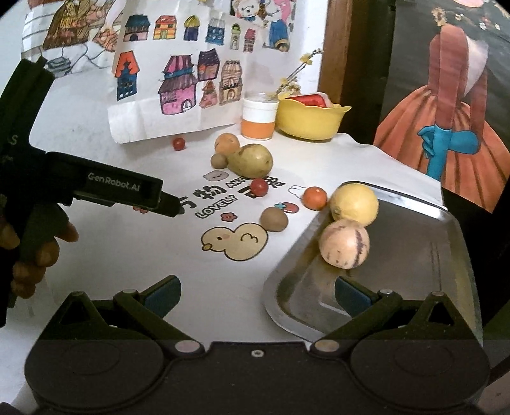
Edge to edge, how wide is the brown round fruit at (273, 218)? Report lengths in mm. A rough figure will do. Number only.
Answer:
29
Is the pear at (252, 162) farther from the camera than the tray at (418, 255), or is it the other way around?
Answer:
pear
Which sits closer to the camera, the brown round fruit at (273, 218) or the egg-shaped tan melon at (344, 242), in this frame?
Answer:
egg-shaped tan melon
